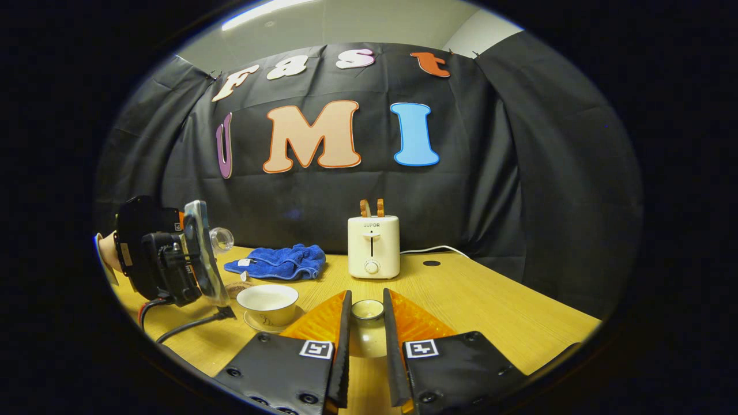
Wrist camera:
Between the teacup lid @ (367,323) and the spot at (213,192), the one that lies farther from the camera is the spot at (213,192).
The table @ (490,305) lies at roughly 236mm from the camera.
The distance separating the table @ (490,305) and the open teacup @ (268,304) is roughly 353mm.
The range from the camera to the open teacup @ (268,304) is 189mm.
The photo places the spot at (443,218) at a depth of 660mm.
